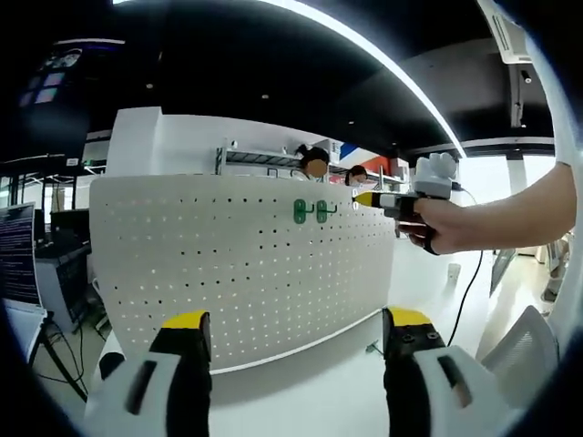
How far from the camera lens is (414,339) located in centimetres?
6.5

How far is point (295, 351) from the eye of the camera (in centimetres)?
36.4

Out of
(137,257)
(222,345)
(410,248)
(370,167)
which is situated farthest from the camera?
(370,167)

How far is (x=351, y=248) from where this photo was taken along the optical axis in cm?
43.1

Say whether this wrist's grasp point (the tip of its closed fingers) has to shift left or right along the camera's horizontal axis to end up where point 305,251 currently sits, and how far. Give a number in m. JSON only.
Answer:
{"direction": "right", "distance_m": 0.024}

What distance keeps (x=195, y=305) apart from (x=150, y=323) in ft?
0.307

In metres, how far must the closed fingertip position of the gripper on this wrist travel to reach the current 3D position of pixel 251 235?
0.197

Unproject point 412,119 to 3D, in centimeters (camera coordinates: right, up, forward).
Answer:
(229.6, 200.7, 284.7)

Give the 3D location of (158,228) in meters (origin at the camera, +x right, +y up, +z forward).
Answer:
(-0.198, -0.008, 0.229)

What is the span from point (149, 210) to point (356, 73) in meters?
2.784

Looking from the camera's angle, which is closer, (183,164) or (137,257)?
(137,257)

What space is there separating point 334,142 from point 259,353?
340.2cm

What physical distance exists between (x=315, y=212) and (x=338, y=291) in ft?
0.646

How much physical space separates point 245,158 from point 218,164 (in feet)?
1.334

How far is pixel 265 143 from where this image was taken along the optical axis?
2916 mm

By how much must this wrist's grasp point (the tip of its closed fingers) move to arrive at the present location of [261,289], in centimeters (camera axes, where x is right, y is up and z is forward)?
(-5.5, -6.9, 20.0)

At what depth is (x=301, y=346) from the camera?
1.239 ft

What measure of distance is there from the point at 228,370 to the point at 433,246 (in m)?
0.440

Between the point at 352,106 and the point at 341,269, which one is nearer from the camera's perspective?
the point at 341,269

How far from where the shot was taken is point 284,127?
3.058 m

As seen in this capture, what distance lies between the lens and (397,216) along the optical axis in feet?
0.970

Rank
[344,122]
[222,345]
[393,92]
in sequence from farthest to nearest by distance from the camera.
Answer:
[344,122] > [393,92] > [222,345]

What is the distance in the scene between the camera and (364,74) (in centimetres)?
189.6

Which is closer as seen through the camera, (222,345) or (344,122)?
(222,345)

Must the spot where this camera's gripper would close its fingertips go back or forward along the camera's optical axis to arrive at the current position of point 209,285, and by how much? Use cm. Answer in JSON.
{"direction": "forward", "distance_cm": 14.9}

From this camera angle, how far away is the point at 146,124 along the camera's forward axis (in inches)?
69.13

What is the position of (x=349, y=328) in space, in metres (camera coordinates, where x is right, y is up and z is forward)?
(0.149, -0.288, 0.454)
